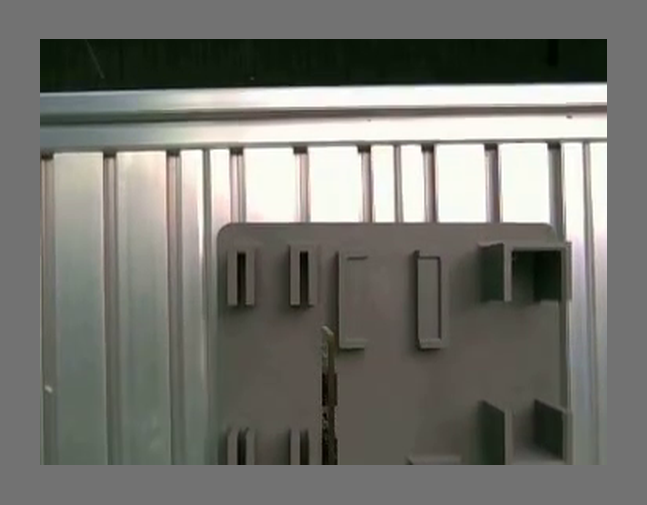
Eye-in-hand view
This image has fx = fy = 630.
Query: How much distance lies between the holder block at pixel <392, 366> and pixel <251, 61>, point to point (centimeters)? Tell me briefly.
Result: They're about 93 centimetres apart.
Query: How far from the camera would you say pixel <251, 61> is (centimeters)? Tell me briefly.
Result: Estimated at 118 centimetres.
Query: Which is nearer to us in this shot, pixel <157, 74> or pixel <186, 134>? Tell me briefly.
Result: Pixel <186, 134>.
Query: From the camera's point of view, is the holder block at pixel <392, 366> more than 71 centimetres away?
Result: no
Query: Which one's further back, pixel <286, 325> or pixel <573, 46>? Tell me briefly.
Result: Pixel <573, 46> is more distant.
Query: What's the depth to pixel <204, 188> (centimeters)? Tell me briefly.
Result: Roughly 38 centimetres from the viewpoint.
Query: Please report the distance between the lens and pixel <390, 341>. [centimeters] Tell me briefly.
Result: Maybe 38 centimetres.
